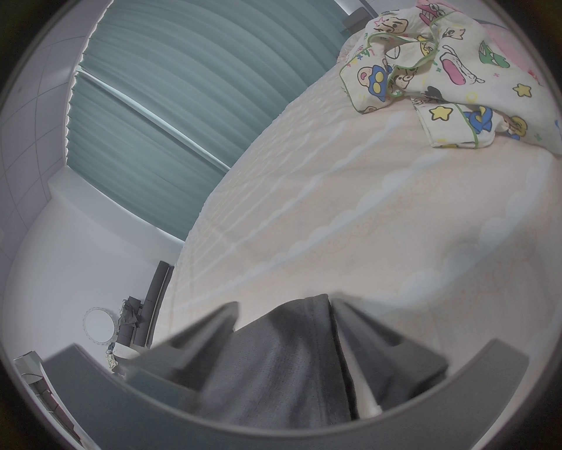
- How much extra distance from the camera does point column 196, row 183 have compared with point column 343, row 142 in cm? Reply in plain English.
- Just about 140.6 cm.
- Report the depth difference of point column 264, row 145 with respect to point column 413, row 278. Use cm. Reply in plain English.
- Point column 264, row 145 sits 51.0 cm further back.
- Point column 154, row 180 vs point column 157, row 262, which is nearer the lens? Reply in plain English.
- Point column 154, row 180, I think.
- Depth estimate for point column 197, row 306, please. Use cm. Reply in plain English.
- 28.4 cm or so.
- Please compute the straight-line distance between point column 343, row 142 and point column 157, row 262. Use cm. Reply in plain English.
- Around 261.0 cm, point to point.
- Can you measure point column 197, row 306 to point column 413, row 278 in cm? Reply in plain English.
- That's roughly 36.9 cm.
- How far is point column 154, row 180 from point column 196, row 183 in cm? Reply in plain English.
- Around 57.5 cm.
